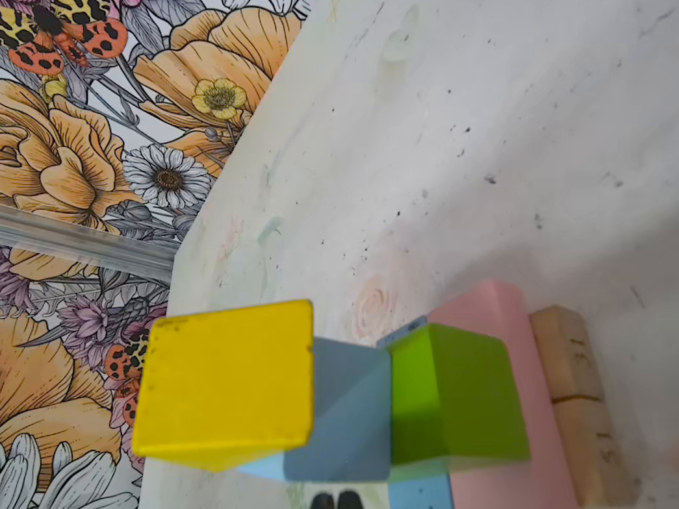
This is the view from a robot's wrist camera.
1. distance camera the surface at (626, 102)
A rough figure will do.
14 cm
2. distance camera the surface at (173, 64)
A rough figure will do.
49 cm
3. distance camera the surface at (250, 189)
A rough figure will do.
47 cm
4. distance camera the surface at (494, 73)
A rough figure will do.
19 cm
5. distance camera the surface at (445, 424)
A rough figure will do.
10 cm
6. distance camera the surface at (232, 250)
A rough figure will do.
48 cm
